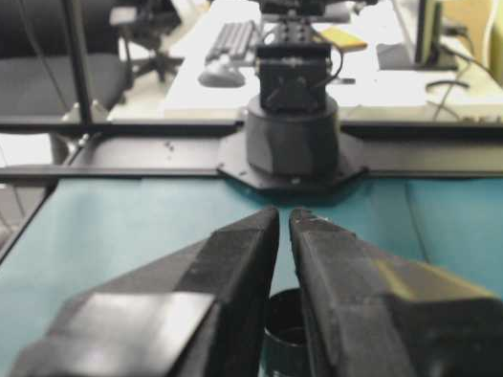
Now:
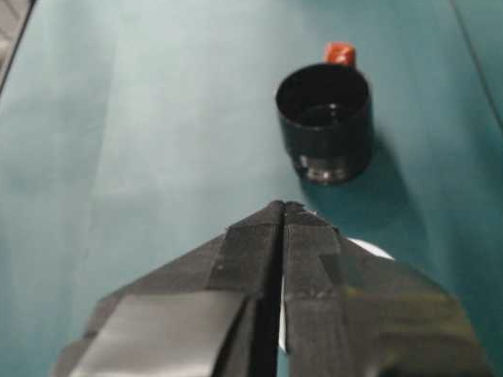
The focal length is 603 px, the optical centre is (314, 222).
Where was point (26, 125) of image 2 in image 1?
[11, 302]
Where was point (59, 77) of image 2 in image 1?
[55, 263]
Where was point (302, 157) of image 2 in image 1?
[275, 371]
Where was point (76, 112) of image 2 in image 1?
[63, 297]
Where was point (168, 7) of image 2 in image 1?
[171, 220]
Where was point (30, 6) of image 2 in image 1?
[44, 198]
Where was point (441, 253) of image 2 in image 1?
out of view
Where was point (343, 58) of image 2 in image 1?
hidden
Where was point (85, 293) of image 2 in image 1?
out of view
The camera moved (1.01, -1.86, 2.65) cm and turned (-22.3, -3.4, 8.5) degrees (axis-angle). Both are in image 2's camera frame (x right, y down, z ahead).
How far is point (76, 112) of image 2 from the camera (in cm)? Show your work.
Match in image 1: (63, 297)
Lens distortion: small
Corrected for the turn = (63, 297) rotated by (22.3, 3.4, -8.5) degrees = (97, 94)
Parallax in x = 97 − 76 = 21 px
Pixels from centre = 97 − 314 = -217 px
Depth = (focal length × move right − pixels from centre × move ahead) / parallax = (603 × 1.01 − (-217) × 2.65) / 21 = (609.03 − (-575.05)) / 21 = 1184.08 / 21 = 56.4 cm
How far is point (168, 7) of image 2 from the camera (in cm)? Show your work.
Match in image 1: (171, 220)
Lens distortion: small
Corrected for the turn = (171, 220) rotated by (22.3, 3.4, -8.5) degrees = (183, -4)
Parallax in x = 183 − 168 = 15 px
Pixels from centre = 183 − 314 = -131 px
Depth = (focal length × move right − pixels from centre × move ahead) / parallax = (603 × 1.01 − (-131) × 2.65) / 15 = (609.03 − (-347.15)) / 15 = 956.18 / 15 = 63.7 cm
